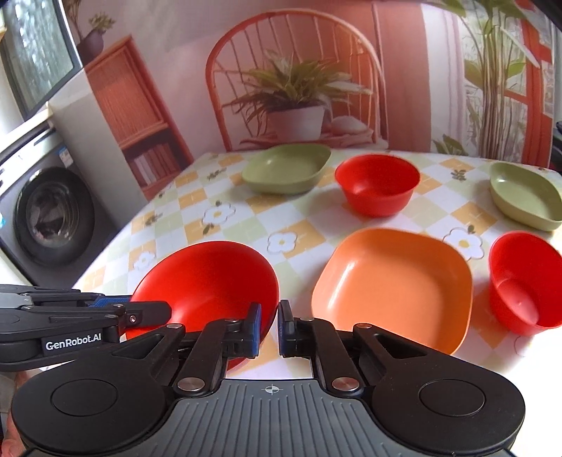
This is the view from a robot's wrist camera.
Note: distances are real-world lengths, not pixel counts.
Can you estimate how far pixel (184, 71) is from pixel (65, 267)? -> approximately 117.1 cm
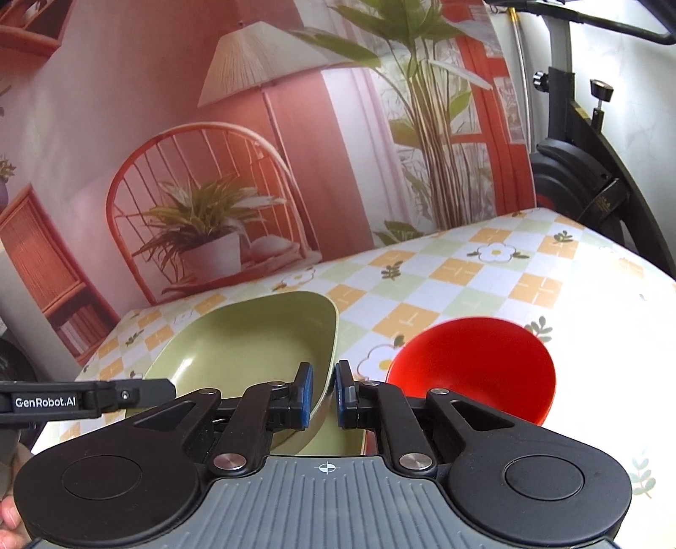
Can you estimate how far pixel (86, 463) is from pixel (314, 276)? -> approximately 47.4 cm
